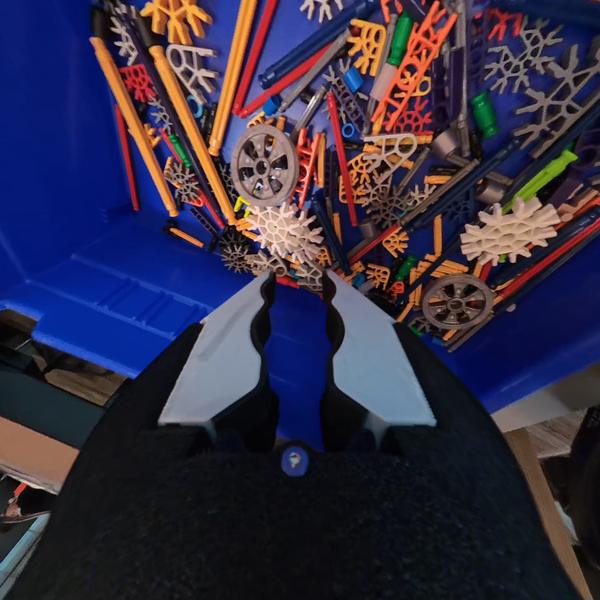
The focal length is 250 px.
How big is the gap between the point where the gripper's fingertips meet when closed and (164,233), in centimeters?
11.5

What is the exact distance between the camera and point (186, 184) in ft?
0.512

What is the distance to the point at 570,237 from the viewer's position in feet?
0.390

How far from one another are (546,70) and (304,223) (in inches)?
4.44

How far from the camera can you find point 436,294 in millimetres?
158

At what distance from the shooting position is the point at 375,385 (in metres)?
0.071

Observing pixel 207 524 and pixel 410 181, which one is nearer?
pixel 207 524

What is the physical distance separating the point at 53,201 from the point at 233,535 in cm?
18.1

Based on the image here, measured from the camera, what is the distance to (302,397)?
0.453 feet

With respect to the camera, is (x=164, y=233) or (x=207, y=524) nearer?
(x=207, y=524)

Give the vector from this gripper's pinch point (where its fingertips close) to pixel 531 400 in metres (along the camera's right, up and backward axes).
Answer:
(0.193, -0.099, -0.059)

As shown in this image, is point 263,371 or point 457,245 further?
point 457,245

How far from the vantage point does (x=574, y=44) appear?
8.8cm

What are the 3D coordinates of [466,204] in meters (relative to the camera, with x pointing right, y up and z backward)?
(0.084, 0.048, -0.127)

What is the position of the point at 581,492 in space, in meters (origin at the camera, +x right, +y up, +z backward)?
(0.138, -0.094, -0.124)

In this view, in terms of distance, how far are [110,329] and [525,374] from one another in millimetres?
222

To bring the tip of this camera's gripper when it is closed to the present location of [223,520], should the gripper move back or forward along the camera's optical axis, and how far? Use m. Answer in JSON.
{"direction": "back", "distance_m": 0.108}

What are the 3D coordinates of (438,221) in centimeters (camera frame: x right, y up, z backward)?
(7.5, 4.3, -13.7)

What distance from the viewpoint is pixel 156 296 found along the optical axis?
0.157m

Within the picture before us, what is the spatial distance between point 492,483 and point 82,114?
0.220 meters

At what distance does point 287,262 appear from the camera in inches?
7.10

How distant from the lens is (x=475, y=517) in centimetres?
4.4

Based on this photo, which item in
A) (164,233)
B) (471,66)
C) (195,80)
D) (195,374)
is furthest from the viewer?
(164,233)

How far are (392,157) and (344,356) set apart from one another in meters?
0.103

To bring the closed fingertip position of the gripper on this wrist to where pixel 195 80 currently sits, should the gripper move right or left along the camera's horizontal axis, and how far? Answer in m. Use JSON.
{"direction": "left", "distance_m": 0.051}

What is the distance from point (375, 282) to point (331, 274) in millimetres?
51

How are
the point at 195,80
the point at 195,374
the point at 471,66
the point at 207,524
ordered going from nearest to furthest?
the point at 207,524
the point at 195,374
the point at 471,66
the point at 195,80
